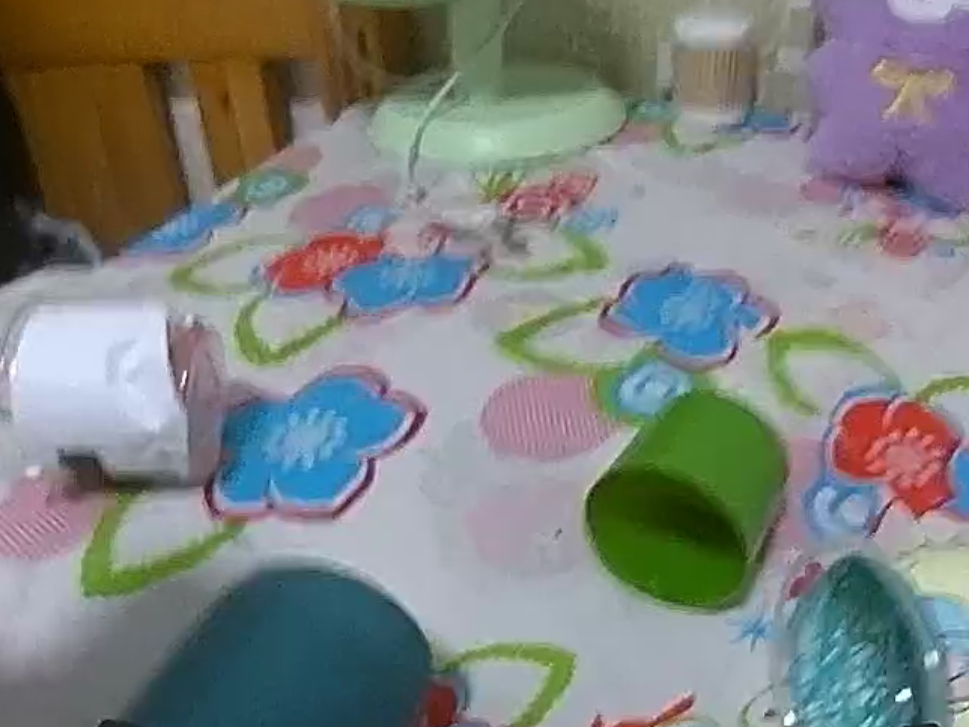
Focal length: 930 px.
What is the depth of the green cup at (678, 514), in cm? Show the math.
Actual size ≈ 6.5 cm
Edges: (647, 594), (725, 398)
Size in pixels = sqrt((725 - 647)^2 + (594 - 398)^2) = 211 px
Distance = focal length * actual size / size in pixels = 930 * 6.5 / 211 = 28.6 cm
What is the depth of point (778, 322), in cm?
40.0
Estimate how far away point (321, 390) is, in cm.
37.9
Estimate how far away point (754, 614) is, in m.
0.277
